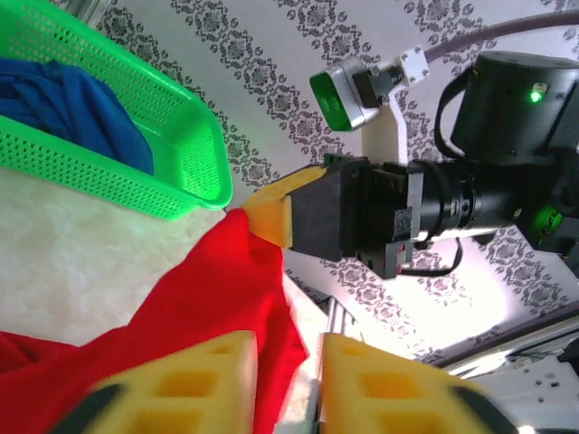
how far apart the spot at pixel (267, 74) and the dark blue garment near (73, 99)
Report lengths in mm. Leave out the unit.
311
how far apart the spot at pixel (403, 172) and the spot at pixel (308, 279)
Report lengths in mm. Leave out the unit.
607
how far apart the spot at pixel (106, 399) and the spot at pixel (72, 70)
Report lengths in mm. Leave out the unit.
509
